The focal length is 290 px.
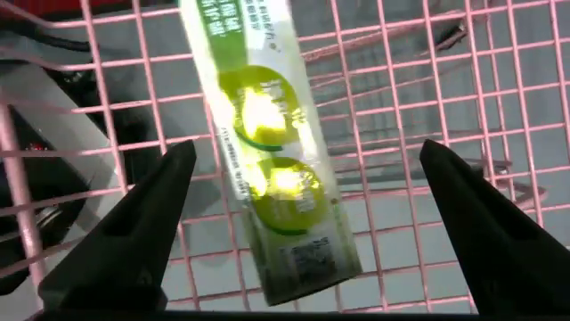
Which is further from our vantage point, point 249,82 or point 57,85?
point 57,85

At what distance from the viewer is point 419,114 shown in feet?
2.527

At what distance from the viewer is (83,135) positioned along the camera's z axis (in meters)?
0.567

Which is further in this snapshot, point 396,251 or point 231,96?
point 396,251

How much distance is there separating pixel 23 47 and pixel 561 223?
150.1cm

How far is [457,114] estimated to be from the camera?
2.446 ft

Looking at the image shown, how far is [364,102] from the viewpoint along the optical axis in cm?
76.5

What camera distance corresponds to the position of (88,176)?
0.570 meters

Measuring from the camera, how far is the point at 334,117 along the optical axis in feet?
2.490

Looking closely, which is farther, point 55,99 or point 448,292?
point 448,292

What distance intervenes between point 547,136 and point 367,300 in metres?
0.638

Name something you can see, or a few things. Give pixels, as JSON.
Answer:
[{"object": "wire mesh", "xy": [217, 163]}]

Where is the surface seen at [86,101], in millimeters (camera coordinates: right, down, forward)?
(-407, -132, 619)

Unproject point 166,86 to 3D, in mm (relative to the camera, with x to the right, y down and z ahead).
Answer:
(-315, -217, 819)

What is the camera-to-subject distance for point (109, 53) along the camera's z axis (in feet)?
2.694

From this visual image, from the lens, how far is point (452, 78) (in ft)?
2.450

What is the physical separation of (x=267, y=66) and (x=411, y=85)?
73.7 centimetres

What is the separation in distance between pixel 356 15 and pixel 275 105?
75.7 cm
